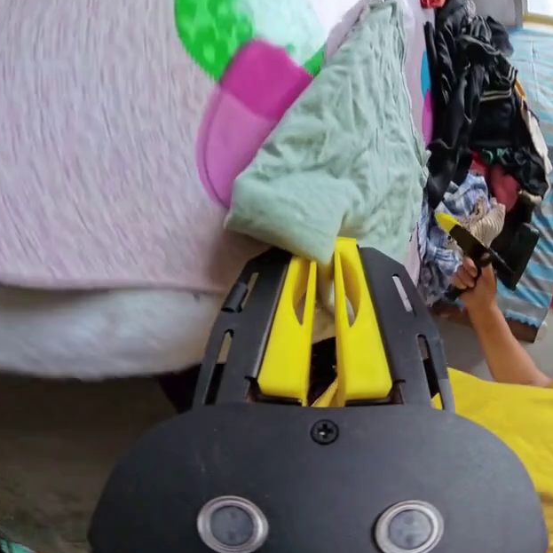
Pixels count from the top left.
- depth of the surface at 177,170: 14.0cm
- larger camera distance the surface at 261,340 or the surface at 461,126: the surface at 461,126
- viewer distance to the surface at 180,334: 18.0cm
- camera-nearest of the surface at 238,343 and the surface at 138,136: the surface at 238,343
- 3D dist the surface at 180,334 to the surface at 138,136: 13.4cm
